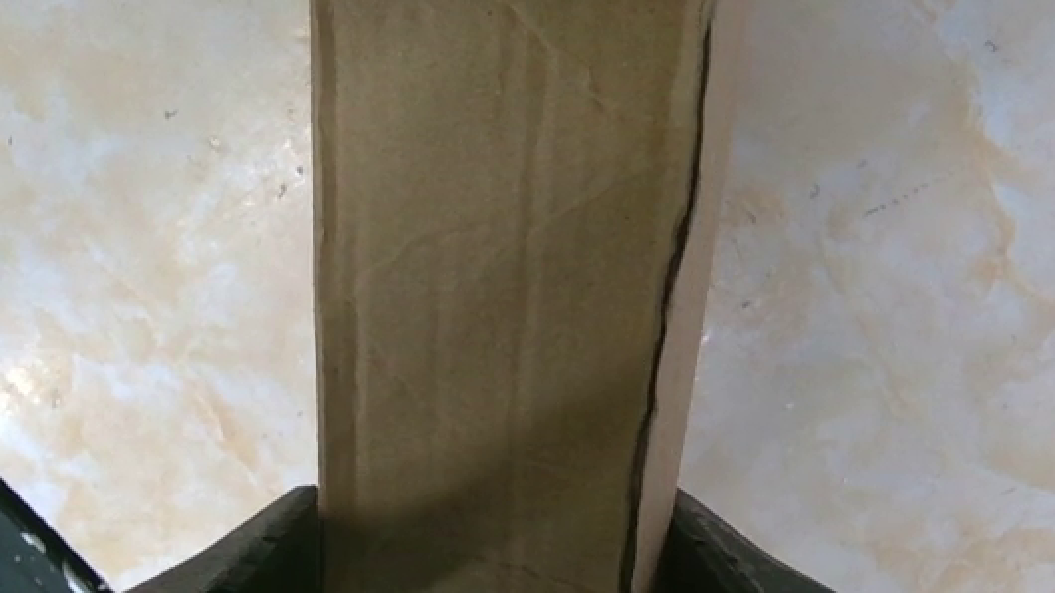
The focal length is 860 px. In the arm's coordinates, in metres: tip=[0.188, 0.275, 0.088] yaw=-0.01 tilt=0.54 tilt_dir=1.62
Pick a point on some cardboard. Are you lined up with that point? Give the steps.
Cardboard: pixel (518, 38)
Spot straight below the gripper: (487, 502)
Gap right in the image ≈ 0.005 m
Gap up in the image ≈ 0.074 m
Image right, in the arm's axes = (cos(yaw), sin(yaw)) = (cos(-0.01), sin(-0.01)) = (1.000, -0.010)
Image up, in the arm's axes = (-sin(yaw), cos(yaw)) = (0.010, 1.000)
Move = gap right * image right + gap up * image up = 0.005 * (1.000, -0.010) + 0.074 * (0.010, 1.000) = (0.006, 0.074) m
Target = tip + move = (0.188, 0.275) + (0.006, 0.074) = (0.194, 0.349) m
Distance to move = sqrt(0.006^2 + 0.074^2) = 0.074 m
Lined up (within 0.02 m)? 0.074 >= 0.02, so no
